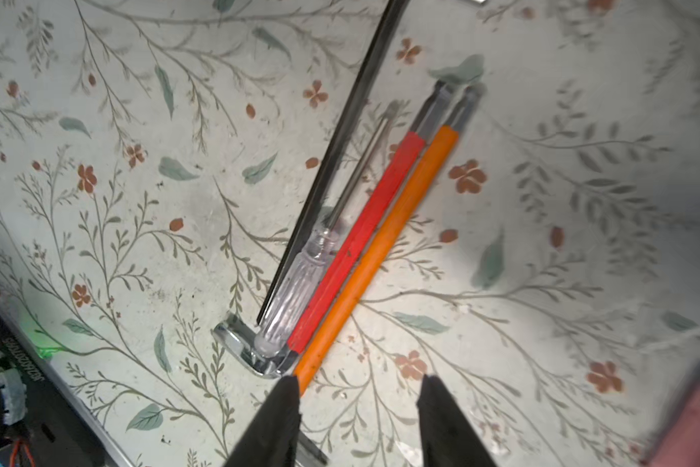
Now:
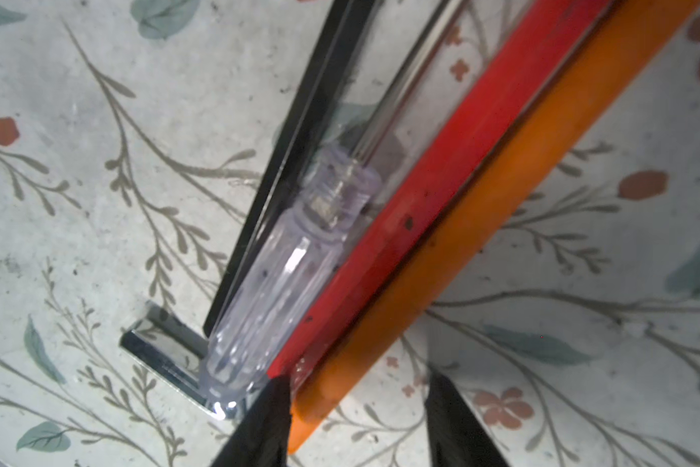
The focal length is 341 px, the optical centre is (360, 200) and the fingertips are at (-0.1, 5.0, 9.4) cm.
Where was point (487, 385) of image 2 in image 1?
[400, 350]
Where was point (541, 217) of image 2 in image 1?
[410, 252]
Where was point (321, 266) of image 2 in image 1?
[312, 279]
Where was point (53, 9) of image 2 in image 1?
[211, 173]
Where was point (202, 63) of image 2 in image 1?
[268, 192]
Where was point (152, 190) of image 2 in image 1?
[239, 249]
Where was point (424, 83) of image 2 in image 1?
[355, 196]
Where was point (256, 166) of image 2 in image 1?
[287, 235]
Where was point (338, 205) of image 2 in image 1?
[321, 247]
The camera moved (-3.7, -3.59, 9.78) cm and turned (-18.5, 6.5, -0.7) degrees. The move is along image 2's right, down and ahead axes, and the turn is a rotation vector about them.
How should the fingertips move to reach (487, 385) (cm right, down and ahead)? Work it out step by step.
In image 1: (400, 350)
Lens distortion: small
Without the rotation = (400, 350) rotated by (18.5, -6.5, 0.7) degrees = (358, 231)
Parallax in y = 231 − 385 = -154 px
Pixels from centre = 231 − 200 = 31 px
Depth = (focal length × move down − pixels from centre × move ahead) / parallax = (341 × (-3.59) − 31 × 9.78) / (-154) = (-1224.19 − 303.18) / (-154) = -1527.37 / (-154) = 9.9 cm
Right of the camera ≈ 3.7 cm
Down from the camera ≈ 5.0 cm
From the fingertips = (right, down, depth) − fingertips = (3.7, 5.0, 9.9) − (-0.1, 5.0, 9.4) = (3.8, 0.0, 0.5) cm
If I closed now, would that point be between the fingertips? maybe
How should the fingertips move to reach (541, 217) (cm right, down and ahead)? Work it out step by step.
In image 1: (410, 252)
Lens distortion: small
Without the rotation = (410, 252) rotated by (18.5, -6.5, 0.7) degrees = (371, 141)
Parallax in x = 371 − 541 = -170 px
Pixels from centre = 371 − 360 = 11 px
Depth = (focal length × move right − pixels from centre × move ahead) / parallax = (341 × (-3.7) − 11 × 9.78) / (-170) = (-1261.7 − 107.58) / (-170) = -1369.28 / (-170) = 8.1 cm
Right of the camera = (x − centre x) × depth / focal length = (541 − 360) × 8.1 / 341 = 4.3 cm
Down from the camera = (y − centre y) × depth / focal length = (217 − 200) × 8.1 / 341 = 0.4 cm
From the fingertips = (right, down, depth) − fingertips = (4.3, 0.4, 8.1) − (-0.1, 5.0, 9.4) = (4.4, -4.6, -1.3) cm
If I closed now, would that point be between the fingertips? no
